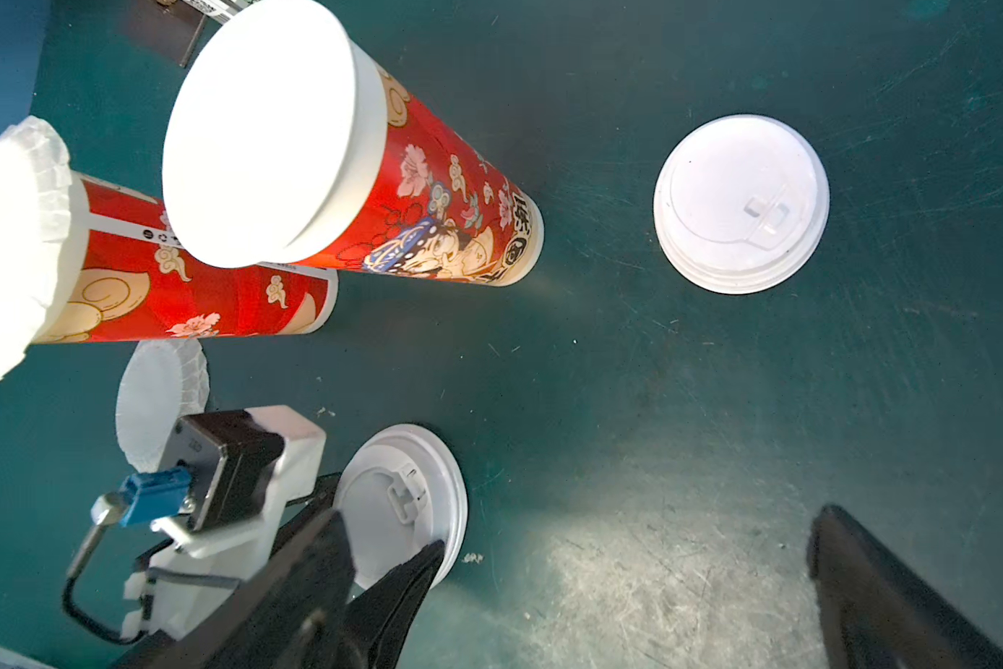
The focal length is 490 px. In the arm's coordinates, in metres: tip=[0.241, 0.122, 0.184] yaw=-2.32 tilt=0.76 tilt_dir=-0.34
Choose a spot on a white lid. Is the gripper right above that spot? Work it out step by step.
White lid: at (744, 184)
Spot straight below the gripper: (691, 446)
Gap right in the picture ~ 0.036 m
Gap up in the picture ~ 0.126 m
Picture right, in the arm's axes = (cos(yaw), sin(yaw)) = (cos(-2.32), sin(-2.32)) = (-0.681, -0.732)
Picture up, in the arm's axes = (-sin(yaw), cos(yaw)) = (0.732, -0.681)
Move = gap right * picture right + gap up * picture up = 0.036 * (-0.681, -0.732) + 0.126 * (0.732, -0.681) = (0.068, -0.112) m
New position = tip + move = (0.241, 0.122) + (0.068, -0.112) = (0.309, 0.010) m
Distance to move = sqrt(0.068**2 + (-0.112)**2) = 0.131 m
Lined up (within 0.02 m)? 0.131 >= 0.02, so no
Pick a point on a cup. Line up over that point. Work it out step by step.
Cup: at (316, 169)
Spot straight below the gripper: (691, 446)
Gap right in the picture ~ -0.089 m
Gap up in the picture ~ 0.091 m
Picture right, in the arm's axes = (cos(yaw), sin(yaw)) = (cos(-2.32), sin(-2.32)) = (-0.681, -0.732)
Picture up, in the arm's axes = (-sin(yaw), cos(yaw)) = (0.732, -0.681)
Move = gap right * picture right + gap up * picture up = -0.089 * (-0.681, -0.732) + 0.091 * (0.732, -0.681) = (0.127, 0.003) m
New position = tip + move = (0.241, 0.122) + (0.127, 0.003) = (0.368, 0.125) m
Distance to move = sqrt(0.127**2 + 0.003**2) = 0.127 m
Lined up to begin with (within 0.02 m)? 0.127 >= 0.02, so no
